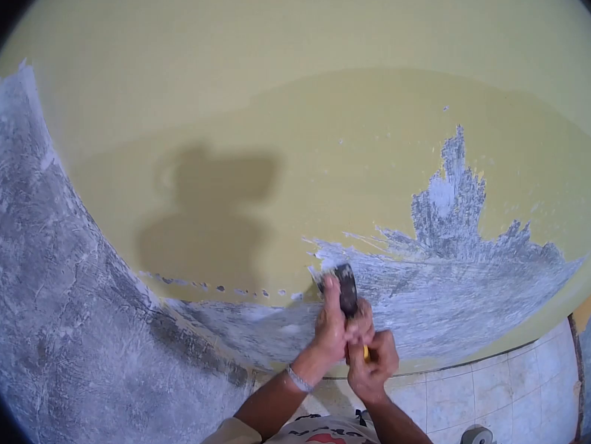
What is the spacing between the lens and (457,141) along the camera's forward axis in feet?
0.561

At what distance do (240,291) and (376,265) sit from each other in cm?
26.0

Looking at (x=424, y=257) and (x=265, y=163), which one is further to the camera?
(x=424, y=257)

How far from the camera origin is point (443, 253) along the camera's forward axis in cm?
28.4

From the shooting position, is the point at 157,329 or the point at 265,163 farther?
the point at 157,329

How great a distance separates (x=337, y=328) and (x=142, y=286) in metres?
0.497

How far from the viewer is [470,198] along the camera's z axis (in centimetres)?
21.2

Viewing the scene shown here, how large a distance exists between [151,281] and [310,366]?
1.389 feet

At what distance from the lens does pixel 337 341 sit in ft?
0.990

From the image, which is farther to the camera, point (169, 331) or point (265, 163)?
point (169, 331)

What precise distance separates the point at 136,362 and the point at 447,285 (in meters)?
0.746

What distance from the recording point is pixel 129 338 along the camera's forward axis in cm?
40.5

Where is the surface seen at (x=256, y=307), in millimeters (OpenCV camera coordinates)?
(-86, 186, 470)

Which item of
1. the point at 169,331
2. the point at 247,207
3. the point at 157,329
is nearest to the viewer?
the point at 247,207

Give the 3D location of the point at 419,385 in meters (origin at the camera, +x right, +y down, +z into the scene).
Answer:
(0.836, 1.131, 1.102)

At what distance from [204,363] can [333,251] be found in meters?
0.802

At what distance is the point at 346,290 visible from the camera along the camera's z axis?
32.2 centimetres

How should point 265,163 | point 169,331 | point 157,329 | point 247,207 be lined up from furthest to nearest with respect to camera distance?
point 169,331, point 157,329, point 247,207, point 265,163

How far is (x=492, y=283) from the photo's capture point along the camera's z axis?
0.337 metres

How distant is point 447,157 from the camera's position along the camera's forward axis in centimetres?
18.5

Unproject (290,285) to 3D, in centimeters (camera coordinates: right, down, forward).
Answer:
(-1.0, 10.9, 38.3)

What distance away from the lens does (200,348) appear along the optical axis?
28.58 inches

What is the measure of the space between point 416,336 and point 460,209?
0.511 m
